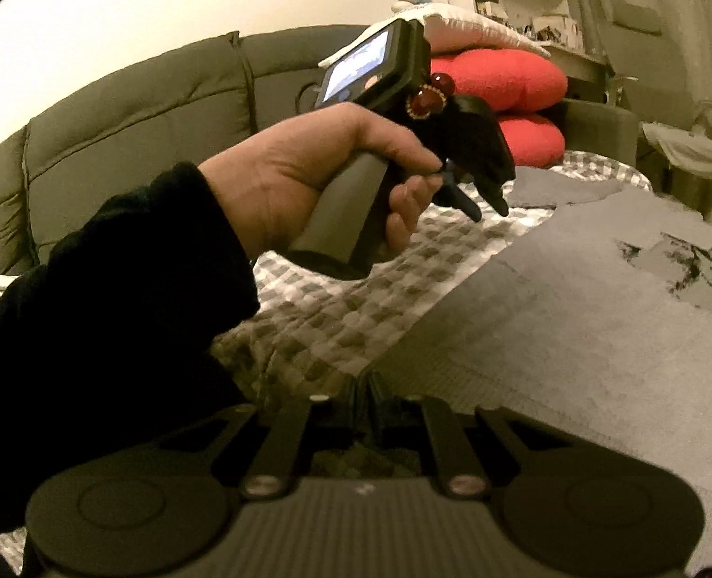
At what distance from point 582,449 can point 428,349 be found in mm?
153

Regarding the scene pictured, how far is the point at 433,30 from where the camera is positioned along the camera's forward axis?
18.04 inches

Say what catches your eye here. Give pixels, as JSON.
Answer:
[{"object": "black sleeve", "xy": [191, 246]}]

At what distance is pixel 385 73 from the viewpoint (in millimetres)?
174

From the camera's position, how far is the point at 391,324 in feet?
0.769

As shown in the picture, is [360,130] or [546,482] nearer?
[546,482]

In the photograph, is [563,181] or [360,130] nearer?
[360,130]

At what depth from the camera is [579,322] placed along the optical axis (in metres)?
0.200

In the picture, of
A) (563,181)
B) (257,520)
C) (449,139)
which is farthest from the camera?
(563,181)

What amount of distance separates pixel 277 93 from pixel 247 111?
0.092m

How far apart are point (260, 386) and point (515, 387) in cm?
17.5

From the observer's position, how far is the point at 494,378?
0.598ft

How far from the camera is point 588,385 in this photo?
15.6 centimetres

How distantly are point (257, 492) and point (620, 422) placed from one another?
177 millimetres

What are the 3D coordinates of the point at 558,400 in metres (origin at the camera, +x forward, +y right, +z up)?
(0.156, 0.109, -0.060)

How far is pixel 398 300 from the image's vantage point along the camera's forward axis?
0.257 metres

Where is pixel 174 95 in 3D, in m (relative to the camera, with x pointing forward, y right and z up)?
(0.600, -0.405, 0.433)

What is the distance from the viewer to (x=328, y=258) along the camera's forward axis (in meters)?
0.165
